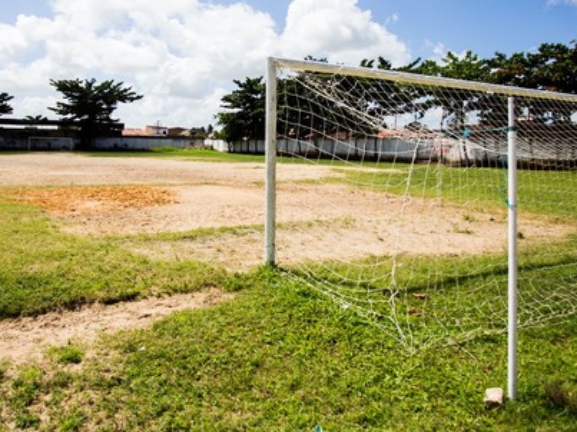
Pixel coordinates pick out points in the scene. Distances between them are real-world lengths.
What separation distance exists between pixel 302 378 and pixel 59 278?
3.37m

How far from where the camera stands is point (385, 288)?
5.17 m

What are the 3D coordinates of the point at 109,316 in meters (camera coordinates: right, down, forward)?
(-1.76, 0.99, 4.16)

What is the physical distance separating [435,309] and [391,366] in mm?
1377

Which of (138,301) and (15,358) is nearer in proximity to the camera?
(15,358)

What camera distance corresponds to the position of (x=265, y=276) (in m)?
5.38

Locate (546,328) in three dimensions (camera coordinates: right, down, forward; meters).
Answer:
(2.43, 1.06, 4.11)

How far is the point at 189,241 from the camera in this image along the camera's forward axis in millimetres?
7065

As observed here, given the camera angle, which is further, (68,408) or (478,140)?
(478,140)

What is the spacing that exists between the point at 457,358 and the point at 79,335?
3259 mm

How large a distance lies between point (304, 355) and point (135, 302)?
6.69ft

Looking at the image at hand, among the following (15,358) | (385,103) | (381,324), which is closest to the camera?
(15,358)

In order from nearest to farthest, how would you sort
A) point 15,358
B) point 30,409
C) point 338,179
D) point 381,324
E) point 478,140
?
point 30,409
point 15,358
point 381,324
point 478,140
point 338,179

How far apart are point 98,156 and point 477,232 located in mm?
35978

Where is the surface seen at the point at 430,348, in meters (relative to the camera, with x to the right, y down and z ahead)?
(1.21, 1.13, 3.72)

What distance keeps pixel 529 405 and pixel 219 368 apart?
7.06 ft

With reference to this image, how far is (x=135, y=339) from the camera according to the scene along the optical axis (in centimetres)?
368

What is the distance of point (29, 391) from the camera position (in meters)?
2.94

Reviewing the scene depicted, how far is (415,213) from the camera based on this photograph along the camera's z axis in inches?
416

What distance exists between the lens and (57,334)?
150 inches

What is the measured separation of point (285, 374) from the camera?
3232mm

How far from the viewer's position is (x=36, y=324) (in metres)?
3.98

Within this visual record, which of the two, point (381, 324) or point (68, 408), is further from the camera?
point (381, 324)
